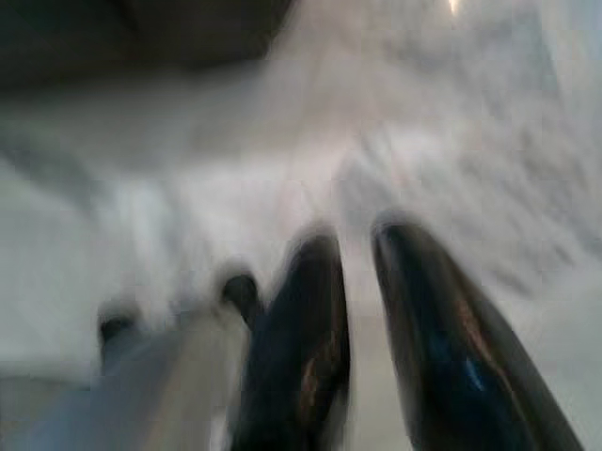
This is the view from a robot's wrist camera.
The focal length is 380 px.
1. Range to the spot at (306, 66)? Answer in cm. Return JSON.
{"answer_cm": 61.2}
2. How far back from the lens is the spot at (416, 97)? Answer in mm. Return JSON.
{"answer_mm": 621}
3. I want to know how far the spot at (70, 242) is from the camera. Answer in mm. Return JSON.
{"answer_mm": 591}
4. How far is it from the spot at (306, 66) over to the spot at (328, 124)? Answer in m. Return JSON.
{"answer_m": 0.101}
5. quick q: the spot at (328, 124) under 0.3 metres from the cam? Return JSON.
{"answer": false}
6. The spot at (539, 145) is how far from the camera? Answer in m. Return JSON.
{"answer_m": 0.623}
